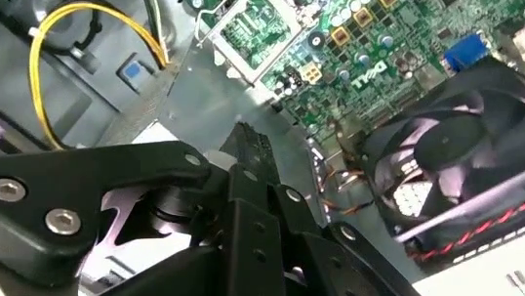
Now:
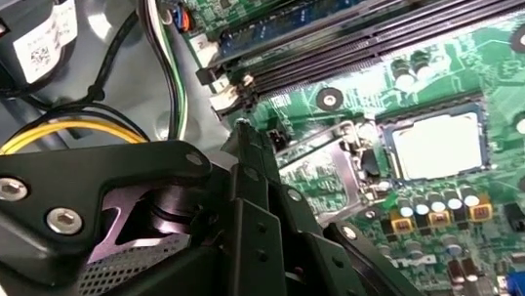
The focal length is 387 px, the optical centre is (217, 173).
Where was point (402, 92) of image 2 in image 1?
out of view
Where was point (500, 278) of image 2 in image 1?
[441, 61]
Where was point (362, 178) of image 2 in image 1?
[294, 7]
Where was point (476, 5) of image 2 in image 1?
out of view
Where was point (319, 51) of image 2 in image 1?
out of view
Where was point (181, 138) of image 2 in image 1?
[158, 24]
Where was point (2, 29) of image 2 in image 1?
out of view
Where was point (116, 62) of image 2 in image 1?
out of view
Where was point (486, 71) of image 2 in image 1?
out of view
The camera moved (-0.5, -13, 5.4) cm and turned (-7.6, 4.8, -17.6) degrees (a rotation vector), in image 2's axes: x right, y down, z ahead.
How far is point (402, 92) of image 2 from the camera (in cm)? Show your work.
In image 1: out of view, so can't triangulate
Estimated depth ≈ 16.5 cm
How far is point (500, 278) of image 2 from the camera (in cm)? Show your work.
In image 1: (441, 61)
Lens distortion: small
Corrected for the turn = (441, 61) rotated by (7.6, -4.8, 17.6) degrees = (437, 79)
Disparity in y = 79 - 278 = -199 px
Pixels from centre = 79 - 173 = -94 px
Depth = (focal length × move down - pixels from centre × move ahead) / disparity = (387 × (-13) - (-94) × 5.4) / (-199) = (-5031 - (-507.6)) / (-199) = -4523.4 / (-199) = 22.7 cm
